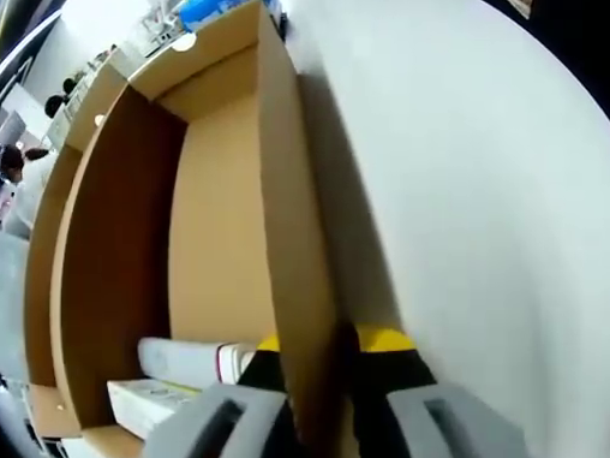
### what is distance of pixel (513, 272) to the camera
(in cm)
10 cm.

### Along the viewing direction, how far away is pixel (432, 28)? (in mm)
184 mm.

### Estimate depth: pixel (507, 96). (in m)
0.13 m.

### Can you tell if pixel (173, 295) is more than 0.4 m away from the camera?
No.

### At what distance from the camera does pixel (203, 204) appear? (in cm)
19 cm.

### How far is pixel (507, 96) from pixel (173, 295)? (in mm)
309 mm.

